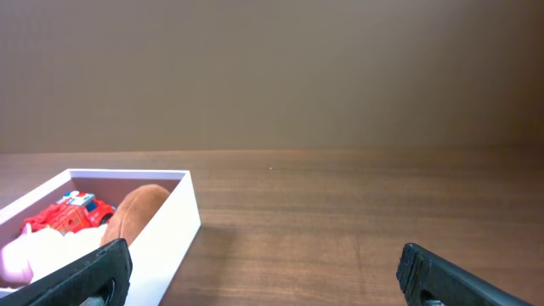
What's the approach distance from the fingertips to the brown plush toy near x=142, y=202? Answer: 18.9 centimeters
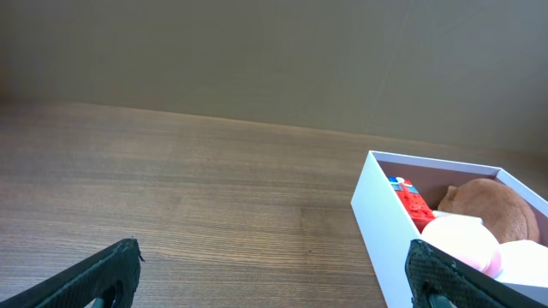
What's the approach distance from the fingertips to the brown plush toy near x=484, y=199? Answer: 20.4 centimeters
